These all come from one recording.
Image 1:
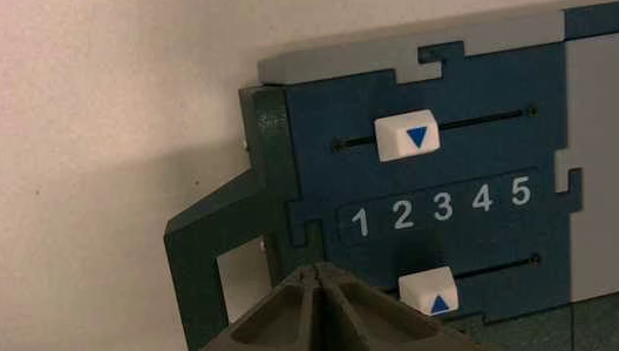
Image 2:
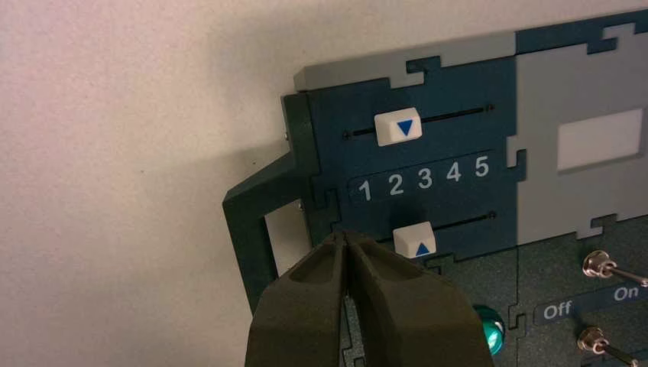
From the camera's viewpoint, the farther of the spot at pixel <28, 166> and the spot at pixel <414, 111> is the spot at pixel <28, 166>.
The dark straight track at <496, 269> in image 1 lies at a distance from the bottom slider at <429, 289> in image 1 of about 3.4 cm.
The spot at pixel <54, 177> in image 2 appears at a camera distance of 22.0 cm.
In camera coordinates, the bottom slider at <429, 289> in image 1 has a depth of 17.4 cm.
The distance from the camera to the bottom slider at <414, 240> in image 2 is 15.6 cm.
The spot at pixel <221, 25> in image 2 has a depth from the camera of 21.0 cm.
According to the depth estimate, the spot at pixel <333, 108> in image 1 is 16.9 cm from the camera.
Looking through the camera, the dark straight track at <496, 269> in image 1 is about 19.2 cm away.
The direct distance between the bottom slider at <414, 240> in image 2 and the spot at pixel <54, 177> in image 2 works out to 23.4 cm.
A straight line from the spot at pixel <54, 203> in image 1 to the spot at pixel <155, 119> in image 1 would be 6.4 cm long.
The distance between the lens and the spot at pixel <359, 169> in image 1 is 17.4 cm.
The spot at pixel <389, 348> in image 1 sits 8.6 cm from the camera.
